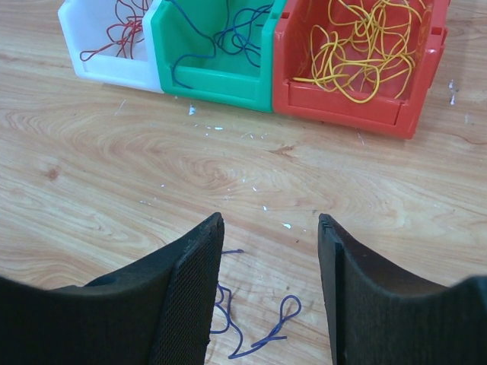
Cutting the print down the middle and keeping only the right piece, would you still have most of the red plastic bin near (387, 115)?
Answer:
Yes.
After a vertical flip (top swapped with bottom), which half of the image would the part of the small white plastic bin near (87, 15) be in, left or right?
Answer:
Left.
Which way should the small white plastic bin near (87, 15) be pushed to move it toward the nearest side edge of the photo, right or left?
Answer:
Left.
